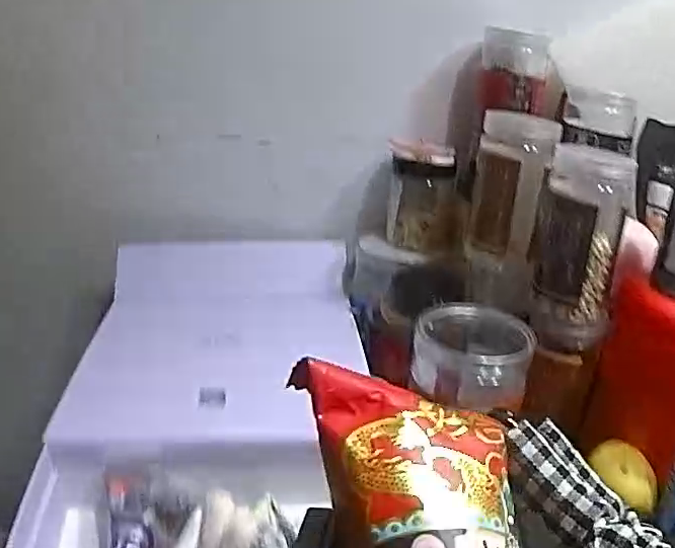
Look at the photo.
Which has the larger distance to the camera, the surface at (x=643, y=140) or the surface at (x=539, y=258)?
A) the surface at (x=643, y=140)
B) the surface at (x=539, y=258)
A
How far does the camera sit from the surface at (x=64, y=146)?
A) 292 millimetres
B) 579 millimetres
B
Between the surface at (x=124, y=44) and the surface at (x=560, y=315), which is at greater depth?
A) the surface at (x=560, y=315)
B) the surface at (x=124, y=44)
B
Which sits further from the lens, the surface at (x=451, y=536) or the surface at (x=116, y=189)?
A) the surface at (x=116, y=189)
B) the surface at (x=451, y=536)
A
distance the surface at (x=64, y=146) and the surface at (x=124, y=44)
A) 256 millimetres
B) 119 millimetres
B
